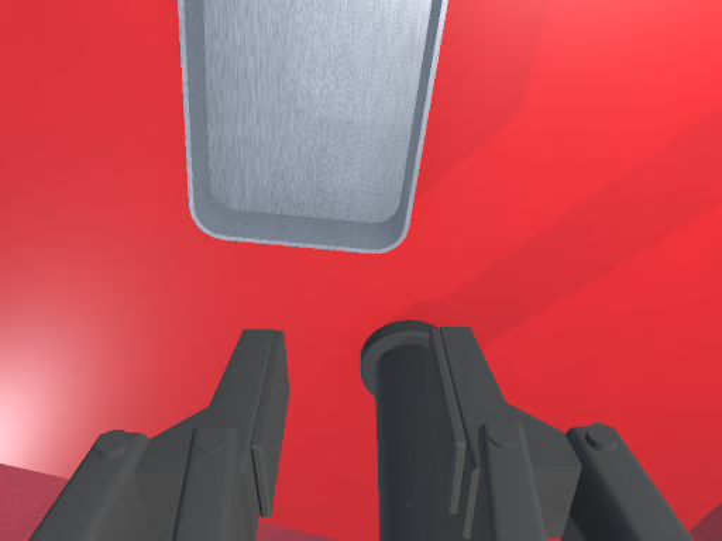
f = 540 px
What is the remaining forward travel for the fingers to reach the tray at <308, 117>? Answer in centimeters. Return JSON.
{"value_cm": 30.8}
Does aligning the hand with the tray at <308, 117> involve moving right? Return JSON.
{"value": false}
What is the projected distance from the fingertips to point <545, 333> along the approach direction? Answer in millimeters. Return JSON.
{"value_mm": 313}
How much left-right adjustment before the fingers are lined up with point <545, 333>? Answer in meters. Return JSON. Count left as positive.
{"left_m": -0.176}
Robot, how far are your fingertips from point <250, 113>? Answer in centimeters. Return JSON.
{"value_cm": 31.8}
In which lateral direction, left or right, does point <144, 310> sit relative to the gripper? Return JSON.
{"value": "left"}
